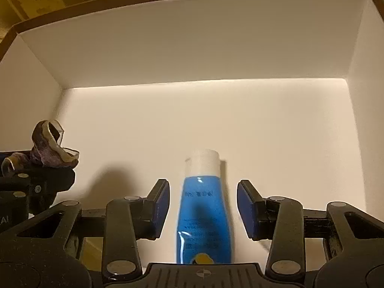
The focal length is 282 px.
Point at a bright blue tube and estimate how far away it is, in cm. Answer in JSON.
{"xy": [203, 219], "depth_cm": 19.8}
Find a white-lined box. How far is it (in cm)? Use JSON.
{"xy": [204, 54], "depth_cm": 25.8}
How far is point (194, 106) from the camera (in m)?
0.28
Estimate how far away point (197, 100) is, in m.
0.28
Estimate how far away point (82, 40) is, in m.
0.26
